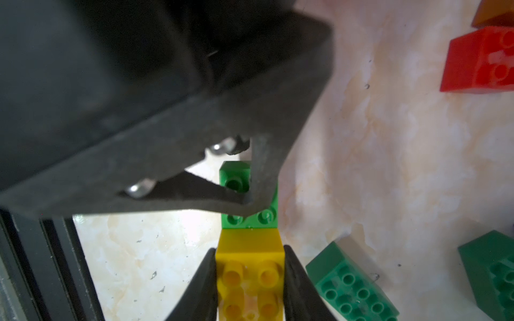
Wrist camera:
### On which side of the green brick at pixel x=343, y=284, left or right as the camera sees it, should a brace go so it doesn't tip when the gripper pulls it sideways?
left

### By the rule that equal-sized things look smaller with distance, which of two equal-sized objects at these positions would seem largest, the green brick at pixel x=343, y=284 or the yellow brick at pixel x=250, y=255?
the yellow brick

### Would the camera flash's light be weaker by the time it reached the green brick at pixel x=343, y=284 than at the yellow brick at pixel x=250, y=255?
yes

